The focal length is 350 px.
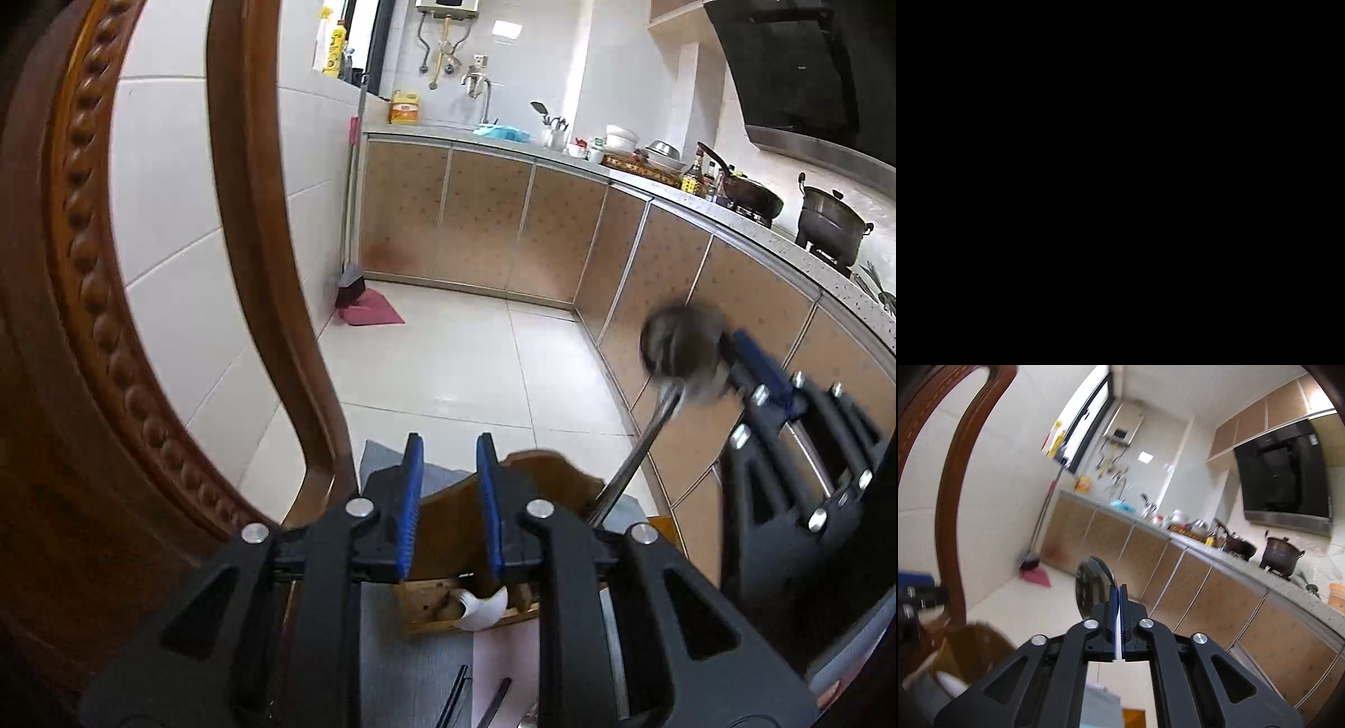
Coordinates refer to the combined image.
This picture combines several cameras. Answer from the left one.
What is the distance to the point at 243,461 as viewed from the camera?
0.752m

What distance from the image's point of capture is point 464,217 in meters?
1.516

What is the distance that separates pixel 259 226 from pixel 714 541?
38.74 inches

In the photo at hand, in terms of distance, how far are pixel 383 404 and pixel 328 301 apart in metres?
0.481

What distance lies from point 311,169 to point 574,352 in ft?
4.099

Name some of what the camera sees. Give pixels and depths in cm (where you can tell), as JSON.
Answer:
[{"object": "blurred spoon bowl", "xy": [681, 358]}, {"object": "wooden utensil holder", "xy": [448, 521], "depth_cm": 18.8}, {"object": "white ceramic spoon", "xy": [483, 608]}, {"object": "grey mat", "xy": [415, 667]}, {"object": "handle", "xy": [633, 465]}]

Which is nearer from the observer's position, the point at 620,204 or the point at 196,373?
the point at 196,373

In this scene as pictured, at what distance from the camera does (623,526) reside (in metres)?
0.320

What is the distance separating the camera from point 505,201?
4.791 ft

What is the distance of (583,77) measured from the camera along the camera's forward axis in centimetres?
120.6

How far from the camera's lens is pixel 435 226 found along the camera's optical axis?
1.553m

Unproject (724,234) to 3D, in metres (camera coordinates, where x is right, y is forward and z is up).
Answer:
(0.734, 0.650, 0.322)

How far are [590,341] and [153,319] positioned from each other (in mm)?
1588

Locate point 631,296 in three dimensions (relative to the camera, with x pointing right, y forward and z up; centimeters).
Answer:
(69.4, 116.1, 22.6)

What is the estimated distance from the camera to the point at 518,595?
16.1cm

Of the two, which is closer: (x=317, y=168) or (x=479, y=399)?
(x=317, y=168)

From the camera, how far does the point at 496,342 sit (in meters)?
1.422
